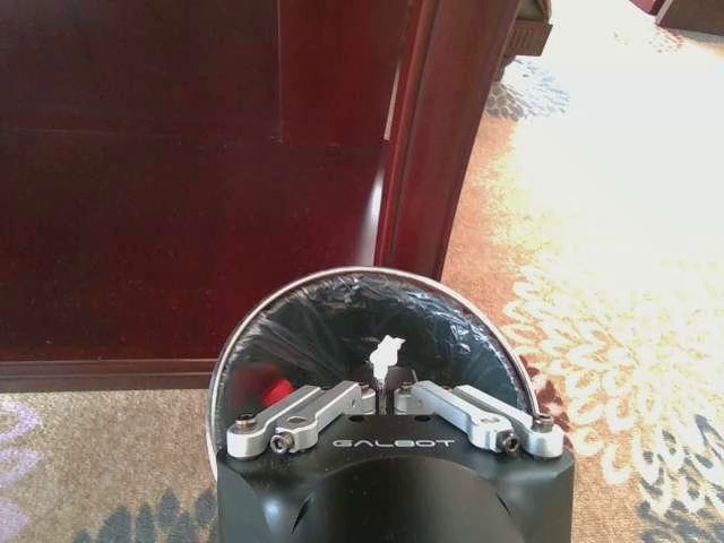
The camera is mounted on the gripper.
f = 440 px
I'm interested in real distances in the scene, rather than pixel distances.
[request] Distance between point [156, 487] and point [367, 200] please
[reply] About 18.6 inches.
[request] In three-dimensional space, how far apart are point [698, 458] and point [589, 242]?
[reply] About 14.9 inches.
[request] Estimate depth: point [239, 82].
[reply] About 26.6 inches.
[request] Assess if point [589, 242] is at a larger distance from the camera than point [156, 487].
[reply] Yes.
